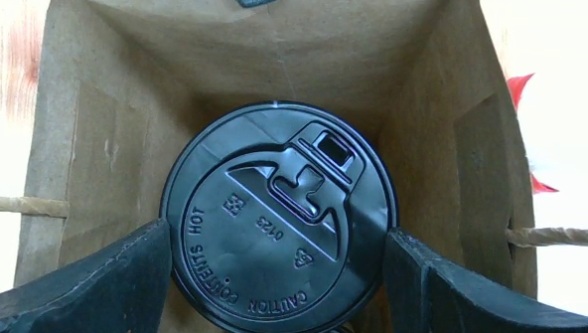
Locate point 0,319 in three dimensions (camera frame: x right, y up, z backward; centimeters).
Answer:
(-4.6, -2.4, -6.5)

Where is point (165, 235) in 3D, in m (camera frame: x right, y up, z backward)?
(-0.042, -0.023, -0.139)

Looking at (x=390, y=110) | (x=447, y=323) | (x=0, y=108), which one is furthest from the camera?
(x=0, y=108)

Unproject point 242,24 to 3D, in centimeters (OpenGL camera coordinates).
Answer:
(-1.8, 5.1, -15.5)

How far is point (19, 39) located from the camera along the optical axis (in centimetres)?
29.0

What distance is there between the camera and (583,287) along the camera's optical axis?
17.91 inches

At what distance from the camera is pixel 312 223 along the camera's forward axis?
147 millimetres

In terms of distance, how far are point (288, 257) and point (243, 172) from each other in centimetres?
3.3

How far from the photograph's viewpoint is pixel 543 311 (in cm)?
7.3

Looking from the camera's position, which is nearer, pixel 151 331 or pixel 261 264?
pixel 151 331

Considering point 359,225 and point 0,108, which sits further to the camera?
point 0,108

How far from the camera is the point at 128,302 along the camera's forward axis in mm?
108

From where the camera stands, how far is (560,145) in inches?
12.75

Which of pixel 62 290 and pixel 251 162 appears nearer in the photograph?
pixel 62 290

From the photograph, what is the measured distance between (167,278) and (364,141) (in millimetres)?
81

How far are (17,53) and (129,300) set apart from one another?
255 mm

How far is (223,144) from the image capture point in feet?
0.489

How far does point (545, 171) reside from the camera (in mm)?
329

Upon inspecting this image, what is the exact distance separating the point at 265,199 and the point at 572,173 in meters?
0.277

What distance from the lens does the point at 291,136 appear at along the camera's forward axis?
5.81 inches

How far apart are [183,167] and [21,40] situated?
221 millimetres

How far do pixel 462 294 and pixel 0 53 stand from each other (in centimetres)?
32.0

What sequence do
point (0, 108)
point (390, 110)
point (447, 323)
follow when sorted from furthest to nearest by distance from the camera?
point (0, 108), point (390, 110), point (447, 323)
